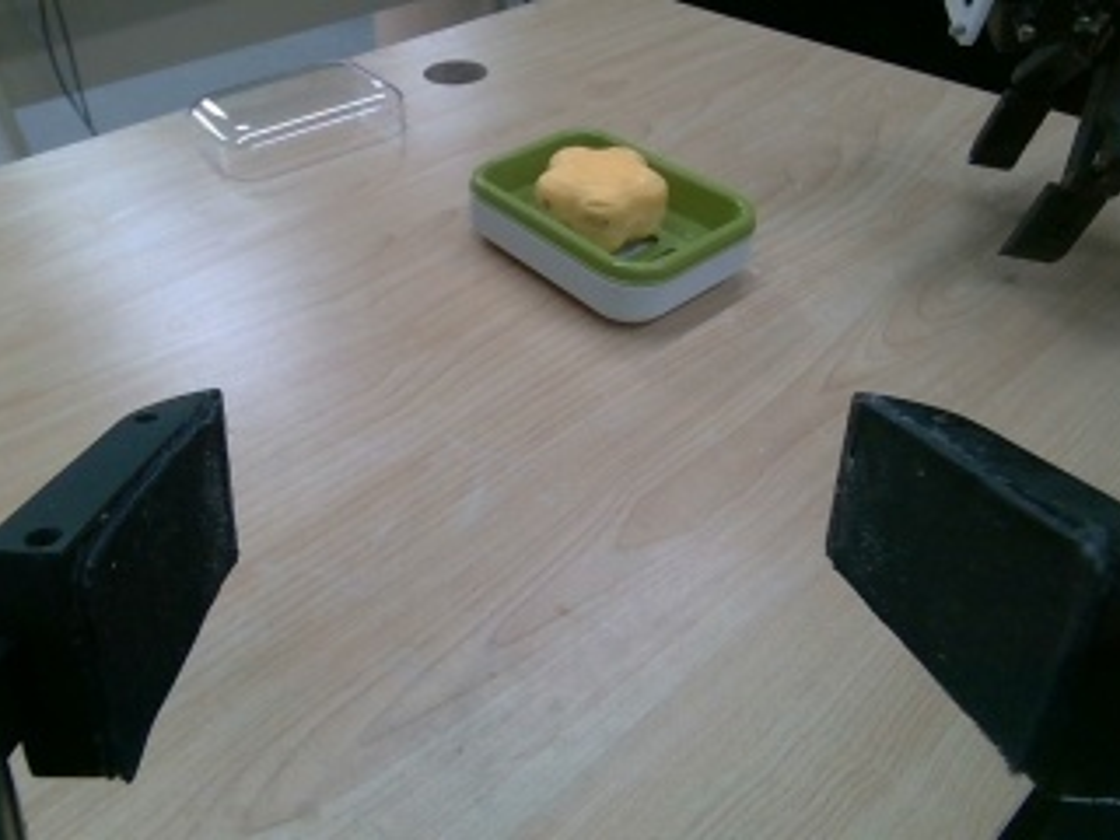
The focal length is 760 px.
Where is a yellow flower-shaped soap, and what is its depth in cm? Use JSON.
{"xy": [600, 190], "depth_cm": 36.9}
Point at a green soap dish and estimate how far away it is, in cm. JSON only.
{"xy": [631, 285], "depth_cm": 33.7}
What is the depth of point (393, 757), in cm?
22.3
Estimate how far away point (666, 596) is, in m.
0.26
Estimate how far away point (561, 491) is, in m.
0.29
